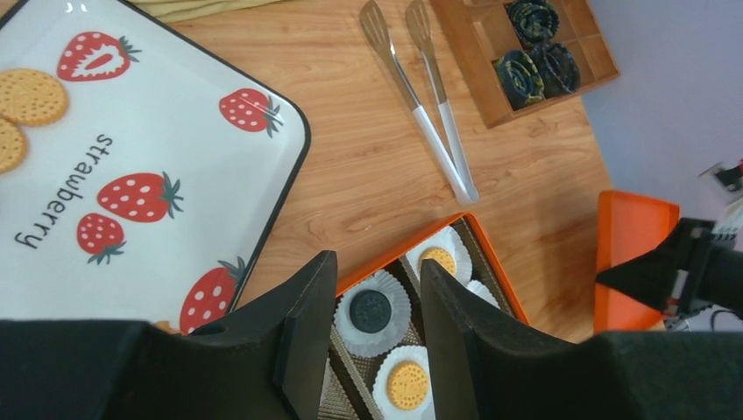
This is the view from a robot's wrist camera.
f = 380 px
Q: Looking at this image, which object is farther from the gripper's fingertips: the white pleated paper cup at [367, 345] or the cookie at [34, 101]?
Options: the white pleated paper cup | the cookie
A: the cookie
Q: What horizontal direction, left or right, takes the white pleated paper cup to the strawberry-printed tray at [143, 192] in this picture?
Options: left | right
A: left
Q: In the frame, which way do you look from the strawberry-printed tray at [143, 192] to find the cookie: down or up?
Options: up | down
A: up
